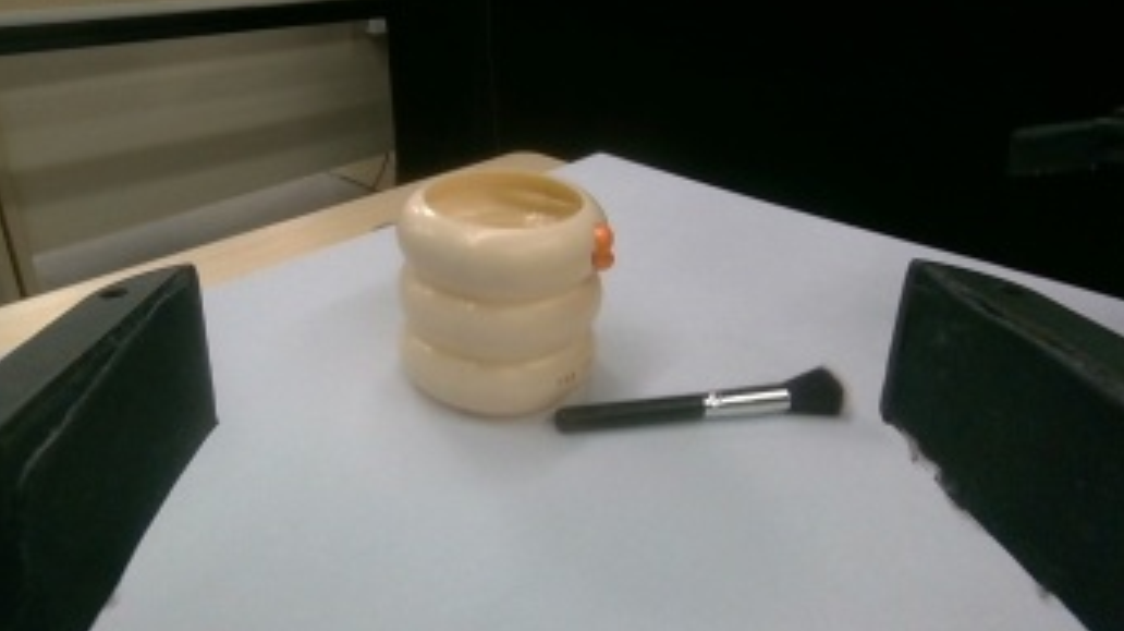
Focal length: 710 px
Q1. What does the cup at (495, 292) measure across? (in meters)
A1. 0.094 m

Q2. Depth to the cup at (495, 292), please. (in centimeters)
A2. 31.5 cm

